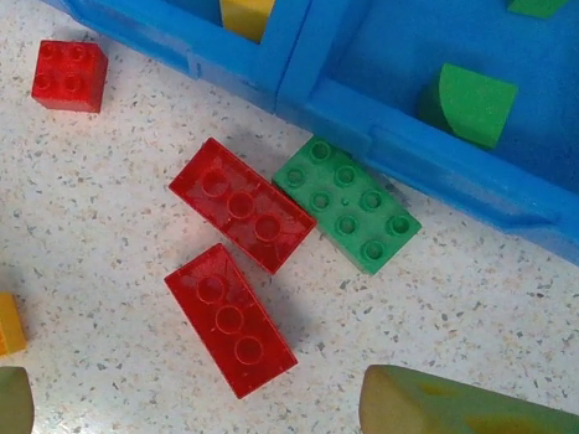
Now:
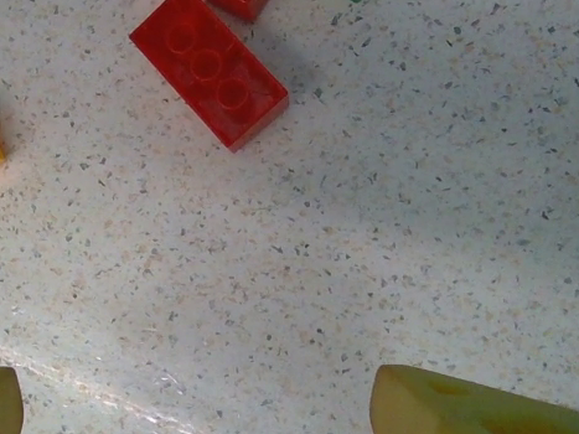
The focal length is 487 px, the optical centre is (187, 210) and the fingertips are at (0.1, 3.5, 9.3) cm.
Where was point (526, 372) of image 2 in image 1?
out of view
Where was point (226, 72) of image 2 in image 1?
[246, 329]
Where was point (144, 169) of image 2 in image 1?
[156, 381]
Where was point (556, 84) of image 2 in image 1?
[519, 381]
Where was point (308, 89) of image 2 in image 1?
[312, 341]
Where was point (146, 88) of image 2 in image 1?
[169, 308]
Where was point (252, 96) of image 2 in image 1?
[266, 357]
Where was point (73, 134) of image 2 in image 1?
[95, 335]
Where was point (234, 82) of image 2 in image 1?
[252, 340]
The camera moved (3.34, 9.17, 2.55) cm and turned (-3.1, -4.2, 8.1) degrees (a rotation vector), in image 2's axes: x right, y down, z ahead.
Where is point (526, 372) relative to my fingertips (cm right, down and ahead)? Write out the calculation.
Same point in image 1: out of view, so can't triangulate
Estimated depth ≈ 18.4 cm
Right of the camera ≈ 13.0 cm
Down from the camera ≈ 6.2 cm
From the fingertips = (right, down, depth) − fingertips = (13.0, 6.2, 18.4) − (0.1, 3.5, 9.3) = (12.9, 2.7, 9.1) cm
Between the fingers? no
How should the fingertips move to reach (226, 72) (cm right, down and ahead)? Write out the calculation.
Same point in image 1: (246, 329)
Lens distortion: small
With the camera's turn undone = (246, 329) rotated by (3.1, 4.2, -8.1) degrees = (296, 291)
Parallax in y = 291 − 72 = 219 px
Pixels from centre = 291 − 210 = 81 px
Depth = (focal length × move down − pixels from centre × move ahead) ÷ parallax = (487 × 9.17 − 81 × 2.55) ÷ 219 = (4465.79 − 206.55) ÷ 219 = 4259.24 ÷ 219 = 19.4 cm
Right of the camera = (x − centre x) × depth ÷ focal length = (226 − 187) × 19.4 ÷ 487 = 1.6 cm
Down from the camera = (y − centre y) × depth ÷ focal length = (72 − 210) × 19.4 ÷ 487 = -5.5 cm
From the fingertips = (right, down, depth) − fingertips = (1.6, -5.5, 19.4) − (0.1, 3.5, 9.3) = (1.5, -9.0, 10.1) cm
Between the fingers? no
